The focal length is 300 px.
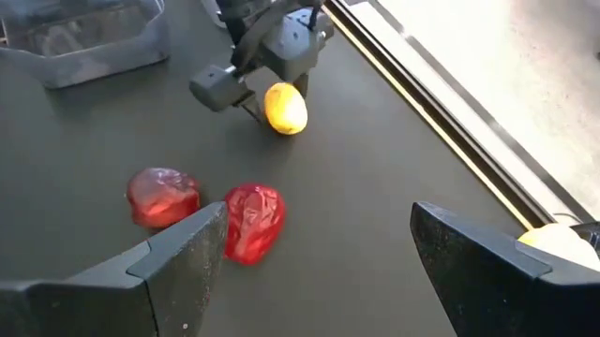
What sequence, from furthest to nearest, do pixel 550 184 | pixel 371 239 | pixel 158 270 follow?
pixel 550 184, pixel 371 239, pixel 158 270

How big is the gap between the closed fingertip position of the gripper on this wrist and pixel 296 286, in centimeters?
27.7

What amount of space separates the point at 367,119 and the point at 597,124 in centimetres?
207.8

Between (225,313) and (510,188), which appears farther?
(510,188)

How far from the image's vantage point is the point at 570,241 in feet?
1.17

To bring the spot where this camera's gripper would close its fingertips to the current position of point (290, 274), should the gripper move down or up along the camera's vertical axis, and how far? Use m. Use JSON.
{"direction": "down", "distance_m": 0.108}

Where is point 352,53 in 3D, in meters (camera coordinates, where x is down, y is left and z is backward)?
(-0.201, -0.095, -0.531)

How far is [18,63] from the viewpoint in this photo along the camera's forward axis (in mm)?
376

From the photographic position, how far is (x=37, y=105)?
41.7 centimetres

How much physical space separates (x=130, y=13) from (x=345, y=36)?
361 mm

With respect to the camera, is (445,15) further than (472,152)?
Yes

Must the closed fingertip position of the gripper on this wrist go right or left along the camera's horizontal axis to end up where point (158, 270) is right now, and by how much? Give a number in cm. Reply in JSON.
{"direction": "left", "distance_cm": 4.0}

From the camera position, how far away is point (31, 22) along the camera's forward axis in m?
0.44

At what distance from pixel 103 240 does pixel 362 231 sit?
0.31 meters

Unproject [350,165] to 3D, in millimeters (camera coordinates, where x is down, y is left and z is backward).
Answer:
(-5, -73, -436)

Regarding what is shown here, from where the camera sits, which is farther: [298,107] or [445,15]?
[445,15]

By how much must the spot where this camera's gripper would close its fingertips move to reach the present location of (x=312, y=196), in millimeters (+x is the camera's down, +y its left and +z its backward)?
(18, -8, -299)

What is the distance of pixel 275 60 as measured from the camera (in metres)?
0.32

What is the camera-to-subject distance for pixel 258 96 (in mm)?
467

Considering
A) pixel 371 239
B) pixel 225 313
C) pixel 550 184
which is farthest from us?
pixel 550 184

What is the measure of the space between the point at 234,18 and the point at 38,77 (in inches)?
11.78

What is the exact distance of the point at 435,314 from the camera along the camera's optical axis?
36.4 centimetres

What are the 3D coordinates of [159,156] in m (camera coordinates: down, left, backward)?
(-0.016, 0.186, -0.406)

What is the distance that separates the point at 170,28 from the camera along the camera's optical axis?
0.51 m

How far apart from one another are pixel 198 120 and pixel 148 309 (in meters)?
0.41

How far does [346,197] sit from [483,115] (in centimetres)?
162.5

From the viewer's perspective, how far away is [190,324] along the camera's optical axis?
7.8 cm
